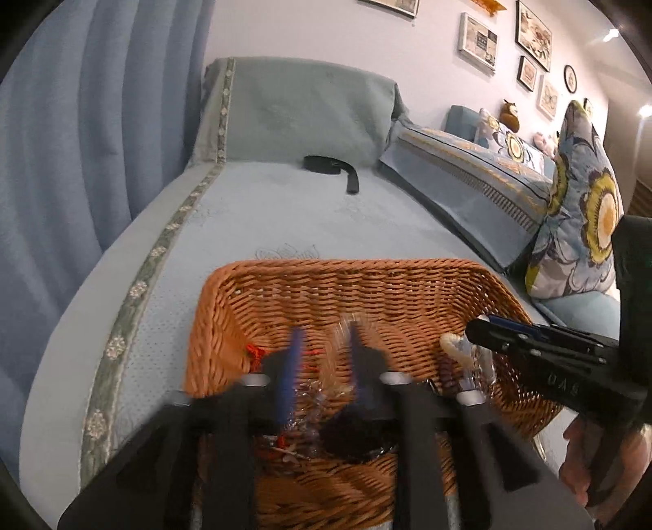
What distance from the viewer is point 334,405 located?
15.5 cm

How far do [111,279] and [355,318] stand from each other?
326 millimetres

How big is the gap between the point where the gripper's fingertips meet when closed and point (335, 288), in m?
0.092

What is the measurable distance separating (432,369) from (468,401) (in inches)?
5.79

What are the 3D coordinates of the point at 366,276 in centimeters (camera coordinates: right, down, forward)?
(3.6, 0.7, 22.3)

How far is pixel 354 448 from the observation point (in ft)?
0.339

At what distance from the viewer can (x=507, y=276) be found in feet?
1.377

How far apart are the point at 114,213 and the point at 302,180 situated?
50.6 cm

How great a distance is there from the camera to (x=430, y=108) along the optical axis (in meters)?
1.045

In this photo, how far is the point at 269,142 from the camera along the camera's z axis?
84.2 cm

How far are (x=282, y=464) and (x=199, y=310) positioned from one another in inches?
4.52

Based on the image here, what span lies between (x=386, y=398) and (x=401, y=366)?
0.139 metres

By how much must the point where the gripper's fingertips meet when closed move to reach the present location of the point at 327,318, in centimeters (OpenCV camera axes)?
(0.2, 1.0, 9.7)

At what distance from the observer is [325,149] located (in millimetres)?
896

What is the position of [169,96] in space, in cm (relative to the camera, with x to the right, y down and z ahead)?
(-51.4, -56.7, 55.5)

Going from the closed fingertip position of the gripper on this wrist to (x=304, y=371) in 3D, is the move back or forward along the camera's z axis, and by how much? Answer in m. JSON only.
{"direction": "forward", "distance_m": 0.054}

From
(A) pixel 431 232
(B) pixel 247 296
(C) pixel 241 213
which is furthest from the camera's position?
(A) pixel 431 232

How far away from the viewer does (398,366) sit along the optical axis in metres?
0.195

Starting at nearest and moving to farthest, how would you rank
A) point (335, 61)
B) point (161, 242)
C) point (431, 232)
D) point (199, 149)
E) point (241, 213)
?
point (161, 242) → point (241, 213) → point (431, 232) → point (199, 149) → point (335, 61)

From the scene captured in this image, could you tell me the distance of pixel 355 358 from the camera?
0.301 feet

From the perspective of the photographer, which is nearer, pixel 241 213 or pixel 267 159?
pixel 241 213

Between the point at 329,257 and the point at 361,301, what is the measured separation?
0.129 metres

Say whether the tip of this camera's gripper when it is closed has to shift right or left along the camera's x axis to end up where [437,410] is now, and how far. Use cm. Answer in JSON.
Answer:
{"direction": "right", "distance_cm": 3.5}

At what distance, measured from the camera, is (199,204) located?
458mm

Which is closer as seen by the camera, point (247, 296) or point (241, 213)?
point (247, 296)

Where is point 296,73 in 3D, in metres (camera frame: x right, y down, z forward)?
(-0.114, -0.761, 0.752)

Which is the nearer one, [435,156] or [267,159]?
[435,156]
